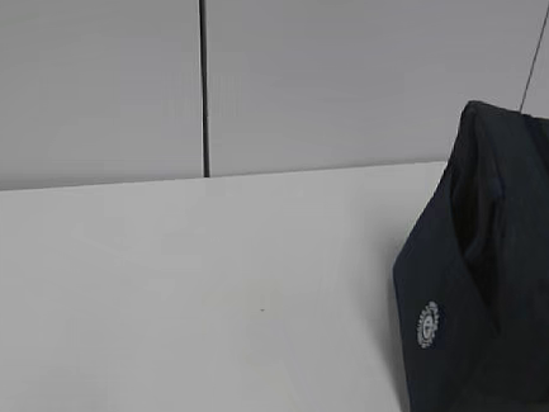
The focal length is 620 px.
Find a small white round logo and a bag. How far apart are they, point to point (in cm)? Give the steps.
Small white round logo: pixel (430, 317), depth ≈ 48.3 cm
Bag: pixel (540, 255), depth ≈ 37.6 cm
Gap in the image plane ≈ 6.0 cm
Depth gap = 48.3 - 37.6 = 10.7 cm
Total distance = √(gap in the image plane² + depth gap²) = √(6.0² + 10.7²) = 12.3 cm
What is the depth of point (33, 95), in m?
0.68
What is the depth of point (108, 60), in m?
0.67
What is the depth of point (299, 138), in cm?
78.0
